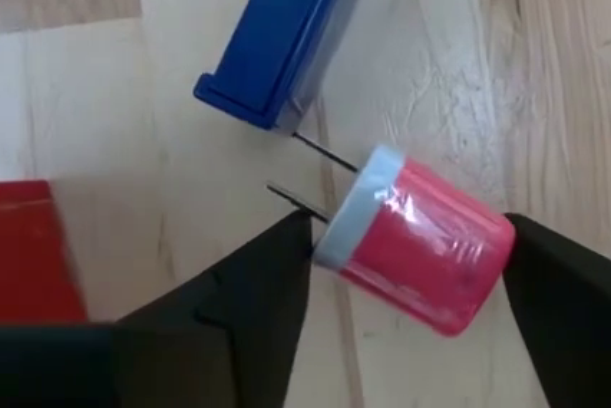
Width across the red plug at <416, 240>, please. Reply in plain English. The true width of the red plug at <416, 240> is 32 millimetres.
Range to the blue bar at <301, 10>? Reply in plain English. The distance from the camera to the blue bar at <301, 10> is 87 millimetres.
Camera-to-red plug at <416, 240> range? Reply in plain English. The red plug at <416, 240> has a depth from the camera of 85 millimetres.
